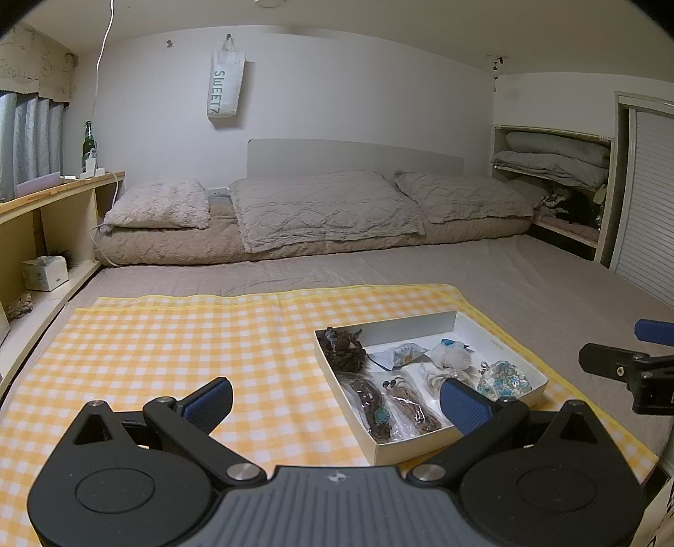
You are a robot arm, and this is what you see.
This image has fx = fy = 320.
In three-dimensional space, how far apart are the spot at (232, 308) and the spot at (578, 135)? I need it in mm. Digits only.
1685
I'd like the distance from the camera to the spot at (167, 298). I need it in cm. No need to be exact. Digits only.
71
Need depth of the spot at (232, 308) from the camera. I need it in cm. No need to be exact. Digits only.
71
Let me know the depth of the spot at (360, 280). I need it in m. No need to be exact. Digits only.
0.90
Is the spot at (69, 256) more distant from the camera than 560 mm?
yep
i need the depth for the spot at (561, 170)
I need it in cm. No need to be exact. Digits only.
113
